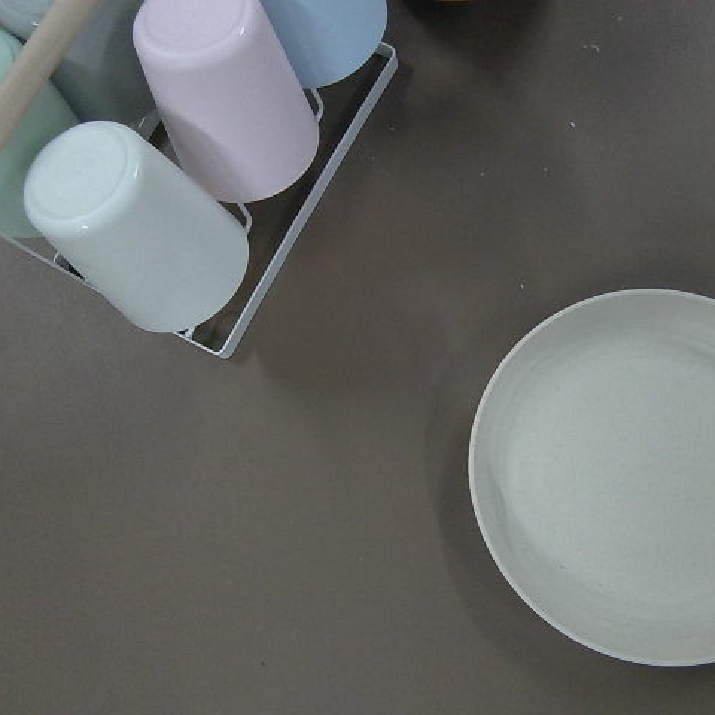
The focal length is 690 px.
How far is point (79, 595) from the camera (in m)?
0.414
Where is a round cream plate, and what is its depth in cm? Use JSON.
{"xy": [663, 475], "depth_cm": 39.0}
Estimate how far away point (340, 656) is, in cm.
39.2
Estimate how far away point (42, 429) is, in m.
0.436
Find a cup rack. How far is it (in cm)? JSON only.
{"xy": [279, 256], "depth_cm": 43.4}
